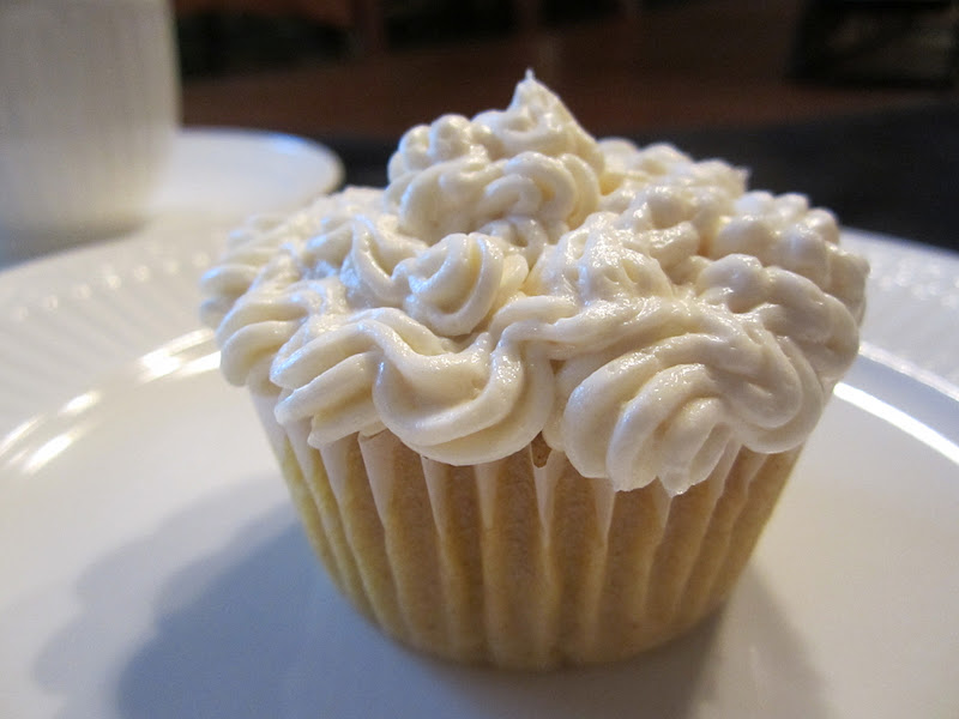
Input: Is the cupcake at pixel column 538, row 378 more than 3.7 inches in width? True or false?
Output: False.
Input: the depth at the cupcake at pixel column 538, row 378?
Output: 5.6 inches.
